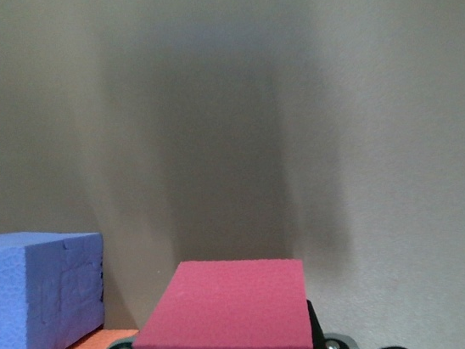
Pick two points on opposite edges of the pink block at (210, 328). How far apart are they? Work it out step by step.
Physical size ≈ 5.6 cm
Edge pixels: (143, 328), (310, 328)
Size in pixels = 310 − 143 = 167 px
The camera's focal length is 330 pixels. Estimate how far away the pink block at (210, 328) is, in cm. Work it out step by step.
Distance = focal length × physical size / size in pixels = 330 × 5.6 / 167 = 11.1 cm
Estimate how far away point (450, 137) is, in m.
0.180
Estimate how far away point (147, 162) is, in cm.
20.5
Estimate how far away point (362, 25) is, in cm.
18.8
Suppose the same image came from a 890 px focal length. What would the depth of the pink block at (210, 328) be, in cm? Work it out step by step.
Distance = focal length × physical size / size in pixels = 890 × 5.6 / 167 = 29.8 cm
